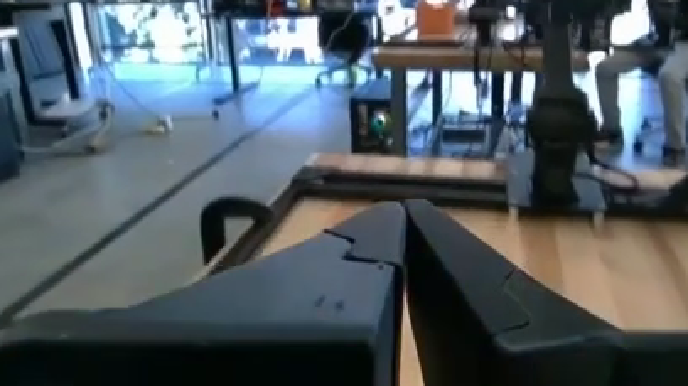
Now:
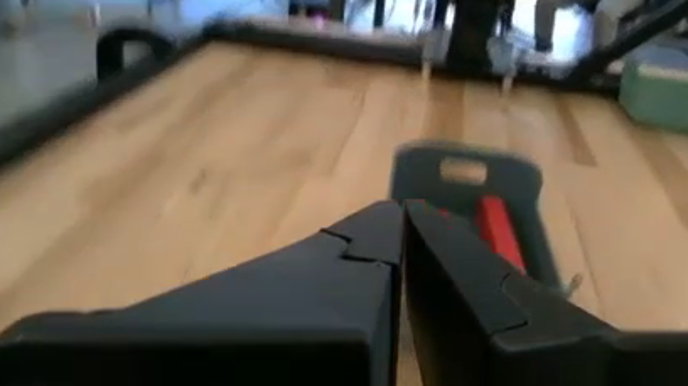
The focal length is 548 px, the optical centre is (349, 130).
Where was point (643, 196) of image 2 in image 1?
out of view
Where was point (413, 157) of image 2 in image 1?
hidden
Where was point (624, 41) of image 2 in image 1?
out of view
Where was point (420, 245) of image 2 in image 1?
on the gripper
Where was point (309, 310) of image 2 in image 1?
on the gripper
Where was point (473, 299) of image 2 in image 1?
on the gripper
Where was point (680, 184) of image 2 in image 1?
out of view
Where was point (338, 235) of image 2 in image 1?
on the gripper
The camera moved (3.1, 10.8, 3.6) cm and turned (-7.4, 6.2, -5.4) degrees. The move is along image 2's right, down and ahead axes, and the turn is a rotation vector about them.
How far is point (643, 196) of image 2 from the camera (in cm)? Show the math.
Same point in image 1: out of view, so can't triangulate
Depth ≈ 48.3 cm
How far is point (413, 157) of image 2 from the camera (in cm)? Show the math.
Same point in image 1: hidden, so can't triangulate
Depth ≈ 39.6 cm
